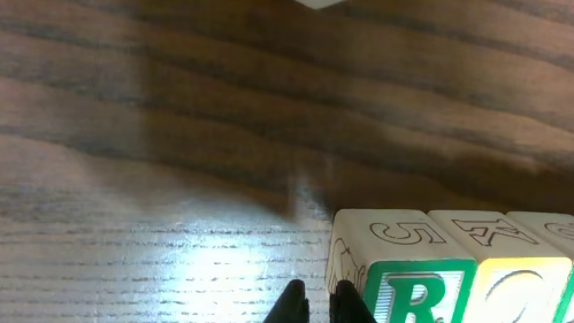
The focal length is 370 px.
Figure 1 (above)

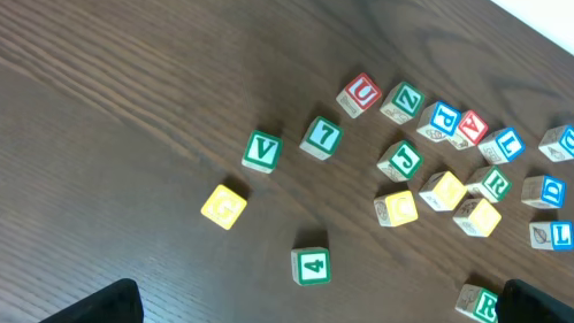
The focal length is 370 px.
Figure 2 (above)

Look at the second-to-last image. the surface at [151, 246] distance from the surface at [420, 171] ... 0.083 m
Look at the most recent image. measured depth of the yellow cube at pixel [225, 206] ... 0.337 m
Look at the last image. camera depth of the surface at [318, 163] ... 0.388 m
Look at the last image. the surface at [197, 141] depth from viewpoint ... 0.372 m
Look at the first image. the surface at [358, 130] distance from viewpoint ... 0.108 m
